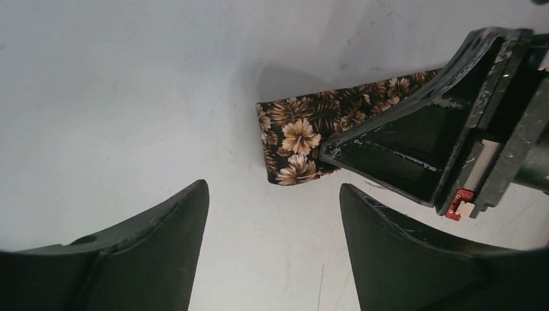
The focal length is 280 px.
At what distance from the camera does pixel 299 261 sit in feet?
0.854

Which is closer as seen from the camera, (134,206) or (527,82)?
(527,82)

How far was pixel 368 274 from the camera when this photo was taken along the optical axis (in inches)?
4.06

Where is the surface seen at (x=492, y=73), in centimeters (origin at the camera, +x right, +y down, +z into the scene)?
(10.2, -3.9, 13.0)

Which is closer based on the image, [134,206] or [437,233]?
[437,233]

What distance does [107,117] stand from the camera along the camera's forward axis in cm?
18.6

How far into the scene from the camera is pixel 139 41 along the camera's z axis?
7.21 inches

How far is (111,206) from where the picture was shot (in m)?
0.197

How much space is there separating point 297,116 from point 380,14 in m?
0.123

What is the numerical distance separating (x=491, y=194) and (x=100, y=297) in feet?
0.561

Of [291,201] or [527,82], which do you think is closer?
[527,82]

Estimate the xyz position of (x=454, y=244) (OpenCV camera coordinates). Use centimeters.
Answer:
(4.5, 2.2, 6.9)

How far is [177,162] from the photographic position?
0.678 ft

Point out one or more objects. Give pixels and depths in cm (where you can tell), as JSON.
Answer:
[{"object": "pale bench", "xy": [116, 78], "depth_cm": 18.3}, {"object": "brown floral tie", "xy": [291, 139]}]

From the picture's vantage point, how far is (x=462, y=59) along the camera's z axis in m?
0.151

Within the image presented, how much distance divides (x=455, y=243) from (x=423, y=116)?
0.357ft

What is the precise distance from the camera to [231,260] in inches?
9.35
